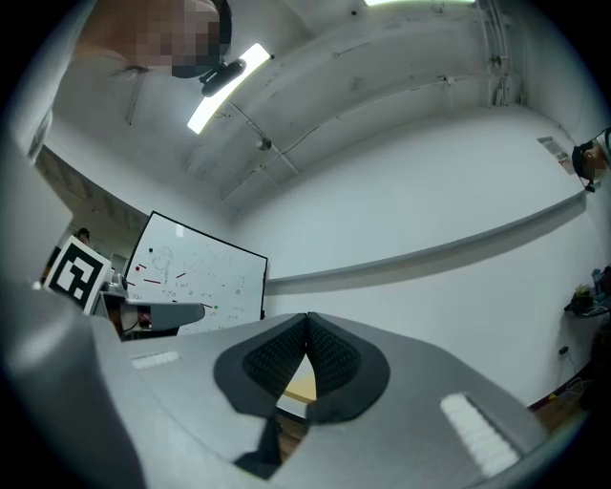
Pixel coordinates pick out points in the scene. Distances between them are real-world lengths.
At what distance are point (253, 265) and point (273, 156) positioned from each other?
145.6 cm

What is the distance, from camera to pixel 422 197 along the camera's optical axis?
2.990 ft

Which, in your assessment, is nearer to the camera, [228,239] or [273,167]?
[273,167]

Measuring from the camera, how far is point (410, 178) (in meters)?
1.02

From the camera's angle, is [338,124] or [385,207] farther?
[338,124]

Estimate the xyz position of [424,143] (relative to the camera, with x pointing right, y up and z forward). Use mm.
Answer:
(1177, 987, 1045)

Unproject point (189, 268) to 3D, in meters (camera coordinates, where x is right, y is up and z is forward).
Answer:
(-0.910, -0.212, 0.915)

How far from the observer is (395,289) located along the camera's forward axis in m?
0.92

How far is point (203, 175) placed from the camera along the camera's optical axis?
215.8 cm

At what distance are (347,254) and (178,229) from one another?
53.90 inches

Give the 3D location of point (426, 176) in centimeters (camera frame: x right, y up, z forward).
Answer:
(99.2, 54.6, 94.2)

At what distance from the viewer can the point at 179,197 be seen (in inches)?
74.45

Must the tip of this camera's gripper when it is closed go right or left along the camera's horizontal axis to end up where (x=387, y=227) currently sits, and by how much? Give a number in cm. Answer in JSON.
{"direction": "right", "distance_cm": 60.2}

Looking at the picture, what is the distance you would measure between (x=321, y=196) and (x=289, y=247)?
66.1cm

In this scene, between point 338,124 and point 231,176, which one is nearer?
point 338,124

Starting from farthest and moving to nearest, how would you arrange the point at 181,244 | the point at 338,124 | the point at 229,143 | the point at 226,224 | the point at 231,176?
the point at 226,224 > the point at 231,176 > the point at 229,143 > the point at 338,124 > the point at 181,244

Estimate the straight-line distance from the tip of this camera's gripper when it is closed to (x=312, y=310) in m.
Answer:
1.26

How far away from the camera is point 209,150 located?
68.26 inches

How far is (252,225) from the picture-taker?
2.16 meters

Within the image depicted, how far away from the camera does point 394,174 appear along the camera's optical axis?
1.12m

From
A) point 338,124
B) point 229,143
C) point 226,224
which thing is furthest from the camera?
point 226,224

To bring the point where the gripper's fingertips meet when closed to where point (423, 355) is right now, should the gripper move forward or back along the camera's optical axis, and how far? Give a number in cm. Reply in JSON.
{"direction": "back", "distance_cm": 6.1}

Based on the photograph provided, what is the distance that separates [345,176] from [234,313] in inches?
68.08

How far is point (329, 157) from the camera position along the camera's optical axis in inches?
70.14

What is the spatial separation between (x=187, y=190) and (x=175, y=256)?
1.90 meters

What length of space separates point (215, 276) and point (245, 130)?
1.86 meters

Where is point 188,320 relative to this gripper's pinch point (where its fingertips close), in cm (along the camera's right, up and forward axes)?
(-14.8, -5.0, 3.5)
